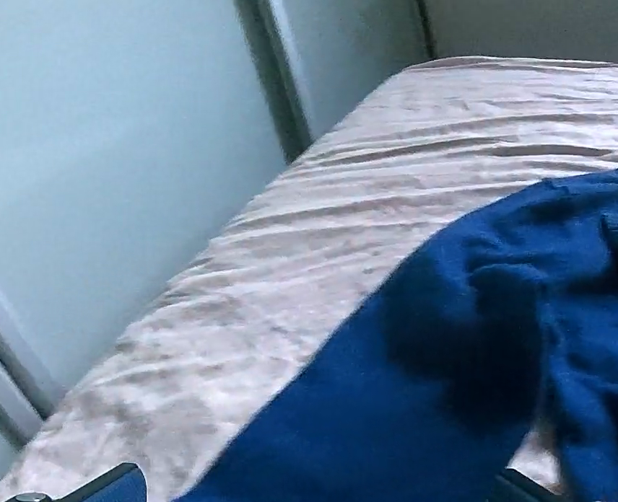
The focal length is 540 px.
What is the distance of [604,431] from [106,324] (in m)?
0.662

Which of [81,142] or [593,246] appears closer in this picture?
[593,246]

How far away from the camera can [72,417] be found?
0.980ft

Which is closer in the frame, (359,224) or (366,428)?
(366,428)

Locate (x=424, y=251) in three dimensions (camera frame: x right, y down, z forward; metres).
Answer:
(0.069, -0.001, 0.317)

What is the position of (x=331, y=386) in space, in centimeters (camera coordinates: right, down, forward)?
(1.1, 6.6, 25.8)

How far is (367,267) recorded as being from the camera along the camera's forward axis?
351 mm

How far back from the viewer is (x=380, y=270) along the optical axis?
1.131 feet

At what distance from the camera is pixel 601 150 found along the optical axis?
0.422m

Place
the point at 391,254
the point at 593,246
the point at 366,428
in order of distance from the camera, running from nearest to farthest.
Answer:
the point at 366,428 → the point at 593,246 → the point at 391,254

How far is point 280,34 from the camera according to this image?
37.54 inches

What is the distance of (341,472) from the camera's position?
0.210 metres

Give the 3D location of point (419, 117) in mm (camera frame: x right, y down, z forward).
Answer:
(123, -155, 594)

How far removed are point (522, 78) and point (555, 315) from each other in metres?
0.516

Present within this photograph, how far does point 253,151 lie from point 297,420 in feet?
2.588

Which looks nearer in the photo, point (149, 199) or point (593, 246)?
point (593, 246)

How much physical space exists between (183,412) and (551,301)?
0.681ft

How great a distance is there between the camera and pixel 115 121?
715mm

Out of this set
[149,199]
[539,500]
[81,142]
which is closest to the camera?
[539,500]

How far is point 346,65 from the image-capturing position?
47.41 inches

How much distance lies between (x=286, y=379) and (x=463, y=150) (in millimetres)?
298

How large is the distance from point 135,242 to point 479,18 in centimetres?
127.5

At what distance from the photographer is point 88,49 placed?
663 mm
